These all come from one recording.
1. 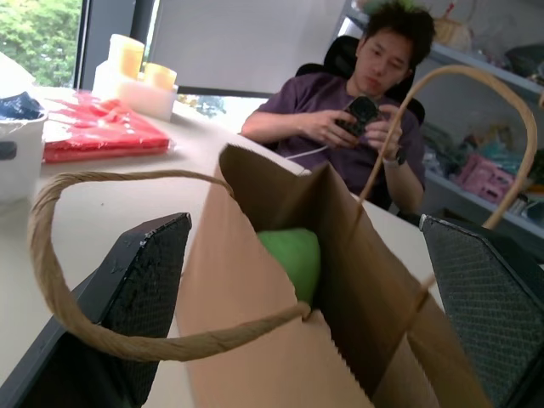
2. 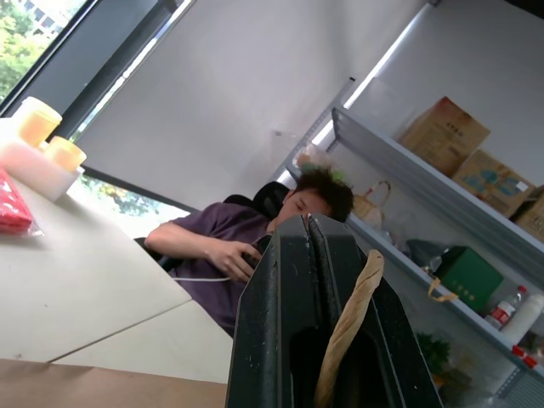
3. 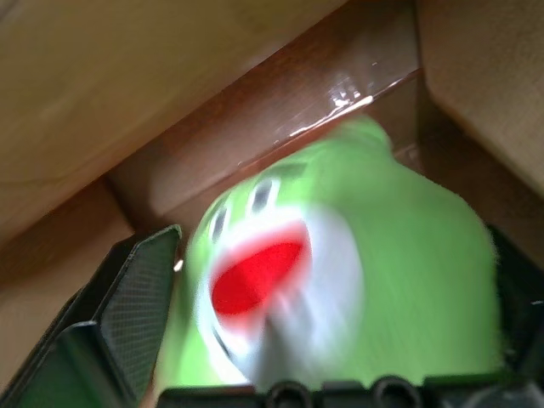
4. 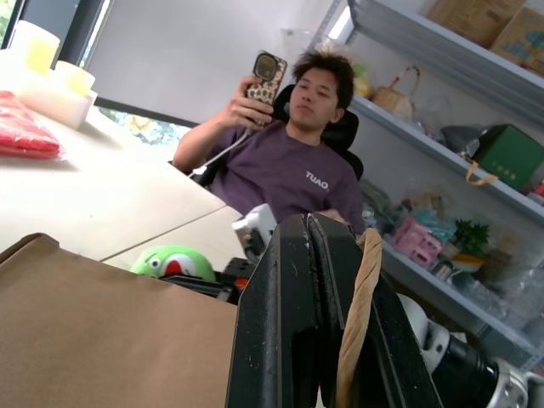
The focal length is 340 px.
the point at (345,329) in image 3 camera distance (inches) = 3
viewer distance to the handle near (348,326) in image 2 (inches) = 2
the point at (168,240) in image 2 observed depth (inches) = 38
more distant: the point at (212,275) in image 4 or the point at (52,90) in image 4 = point at (52,90) in image 4
